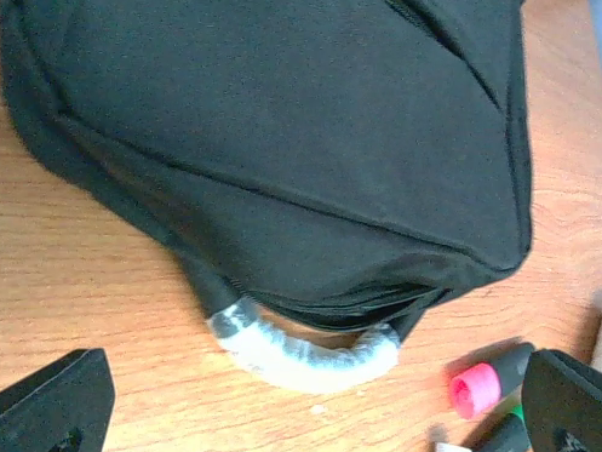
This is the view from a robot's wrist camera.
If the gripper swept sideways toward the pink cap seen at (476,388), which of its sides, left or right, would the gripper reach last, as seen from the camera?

Right

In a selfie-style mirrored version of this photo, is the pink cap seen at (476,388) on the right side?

No

